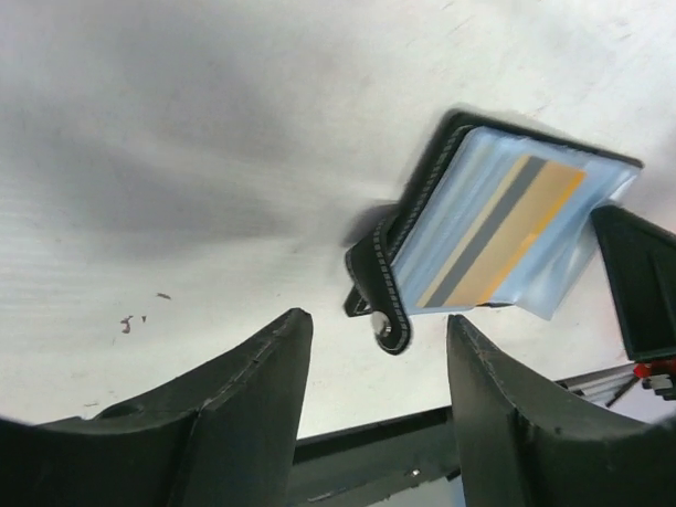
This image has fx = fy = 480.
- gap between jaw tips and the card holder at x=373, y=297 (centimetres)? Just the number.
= 3.0
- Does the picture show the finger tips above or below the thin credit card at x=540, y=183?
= below
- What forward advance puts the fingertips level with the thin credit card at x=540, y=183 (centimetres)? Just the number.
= 7.8
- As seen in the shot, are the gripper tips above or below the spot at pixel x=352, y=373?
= above
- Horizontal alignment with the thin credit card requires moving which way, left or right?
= right
